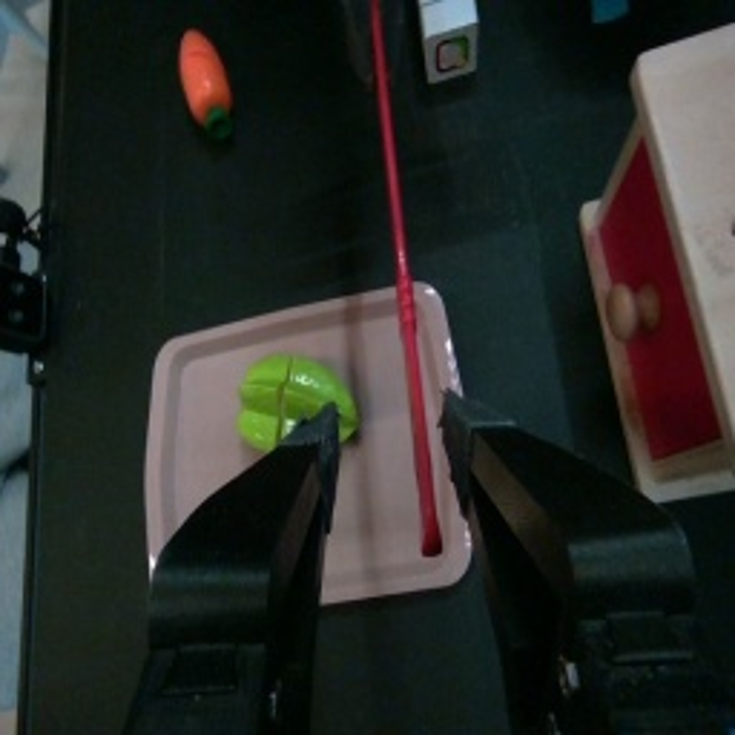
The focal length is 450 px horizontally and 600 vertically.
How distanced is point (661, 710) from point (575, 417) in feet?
0.802

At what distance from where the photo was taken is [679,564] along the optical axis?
0.071 m

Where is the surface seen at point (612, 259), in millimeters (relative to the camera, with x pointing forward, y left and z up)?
(281, -153, 50)

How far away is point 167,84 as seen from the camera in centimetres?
41.8

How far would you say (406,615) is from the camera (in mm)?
282

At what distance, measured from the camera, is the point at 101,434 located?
35.0cm

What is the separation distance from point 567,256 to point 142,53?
1.359 feet

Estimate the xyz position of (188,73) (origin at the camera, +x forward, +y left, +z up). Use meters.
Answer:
(0.382, 0.155, 0.187)

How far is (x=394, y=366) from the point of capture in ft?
1.037

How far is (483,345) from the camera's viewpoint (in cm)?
31.0

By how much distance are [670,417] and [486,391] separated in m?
0.105

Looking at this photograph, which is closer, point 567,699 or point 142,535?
point 567,699

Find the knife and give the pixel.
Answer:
[409, 288]

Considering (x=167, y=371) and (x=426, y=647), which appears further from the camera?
(x=167, y=371)

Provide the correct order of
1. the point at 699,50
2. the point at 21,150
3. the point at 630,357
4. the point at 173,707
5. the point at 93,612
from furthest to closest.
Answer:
the point at 21,150
the point at 93,612
the point at 630,357
the point at 699,50
the point at 173,707

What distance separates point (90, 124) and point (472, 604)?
18.03 inches

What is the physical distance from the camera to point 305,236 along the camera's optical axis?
35.5 cm

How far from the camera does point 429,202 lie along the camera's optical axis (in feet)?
1.119
